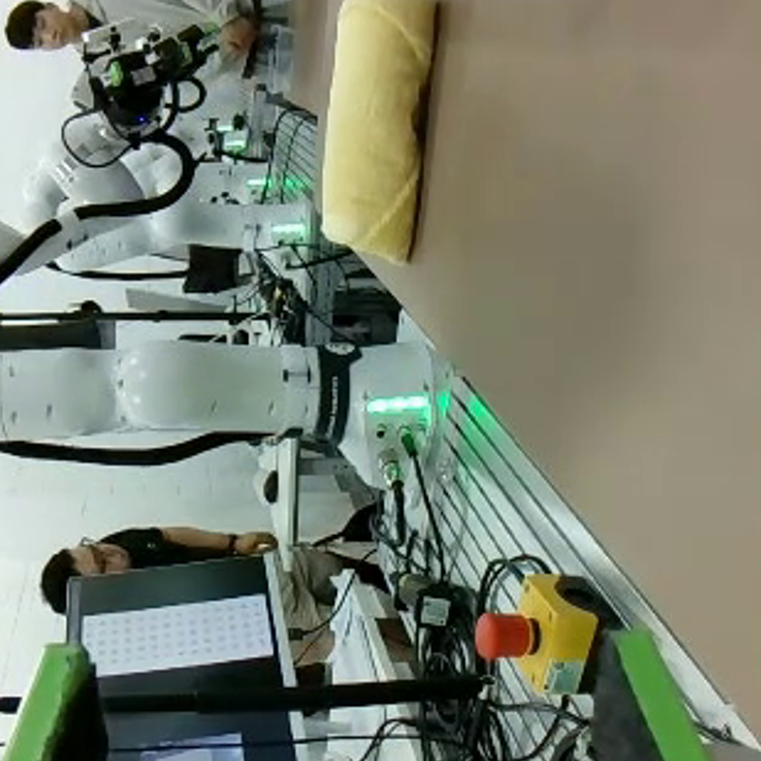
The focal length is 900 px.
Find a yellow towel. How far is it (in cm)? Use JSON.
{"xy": [385, 116], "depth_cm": 67.4}
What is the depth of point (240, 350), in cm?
107.2
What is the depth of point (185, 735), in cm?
129.3
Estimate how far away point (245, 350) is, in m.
1.075
